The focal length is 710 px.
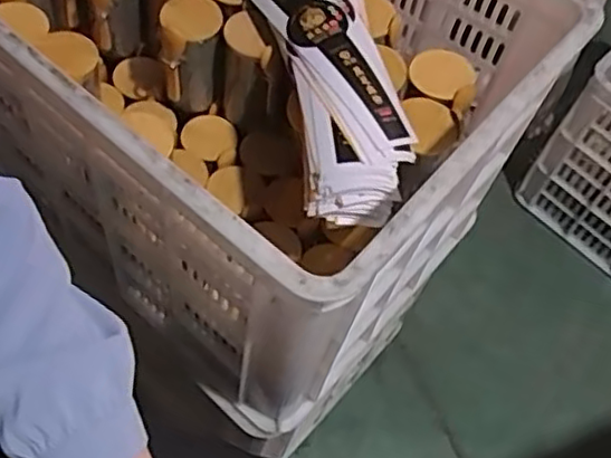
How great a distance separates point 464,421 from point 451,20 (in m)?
0.675

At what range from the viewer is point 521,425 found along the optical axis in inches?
46.27

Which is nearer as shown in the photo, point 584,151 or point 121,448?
point 121,448

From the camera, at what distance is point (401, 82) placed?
726 millimetres

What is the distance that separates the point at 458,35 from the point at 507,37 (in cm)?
5.5

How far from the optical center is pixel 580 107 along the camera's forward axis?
1.186m

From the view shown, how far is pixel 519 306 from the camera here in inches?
50.27

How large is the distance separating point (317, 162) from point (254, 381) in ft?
0.937

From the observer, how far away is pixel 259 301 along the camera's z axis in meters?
0.562

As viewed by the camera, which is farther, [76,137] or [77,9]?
[77,9]

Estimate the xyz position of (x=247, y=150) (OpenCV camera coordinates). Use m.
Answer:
(-0.068, -0.092, 0.829)

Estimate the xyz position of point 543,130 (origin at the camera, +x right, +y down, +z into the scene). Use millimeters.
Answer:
(494, -207, 1505)

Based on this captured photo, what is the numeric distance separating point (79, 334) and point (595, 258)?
44.67 inches

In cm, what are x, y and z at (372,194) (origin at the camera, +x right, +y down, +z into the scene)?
(5.8, -3.0, 62.2)

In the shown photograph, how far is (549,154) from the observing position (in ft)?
4.248

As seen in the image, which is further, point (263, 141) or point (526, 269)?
point (526, 269)

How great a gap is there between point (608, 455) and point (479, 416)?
0.202 metres

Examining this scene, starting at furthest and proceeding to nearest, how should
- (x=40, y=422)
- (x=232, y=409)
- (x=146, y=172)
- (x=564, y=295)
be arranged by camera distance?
1. (x=564, y=295)
2. (x=232, y=409)
3. (x=146, y=172)
4. (x=40, y=422)

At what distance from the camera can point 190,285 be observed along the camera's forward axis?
66.5 centimetres

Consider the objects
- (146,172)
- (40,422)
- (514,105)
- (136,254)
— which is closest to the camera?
(40,422)

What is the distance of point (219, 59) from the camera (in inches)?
31.89

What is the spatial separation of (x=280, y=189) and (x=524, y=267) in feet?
2.212

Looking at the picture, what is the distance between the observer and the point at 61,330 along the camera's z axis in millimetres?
420
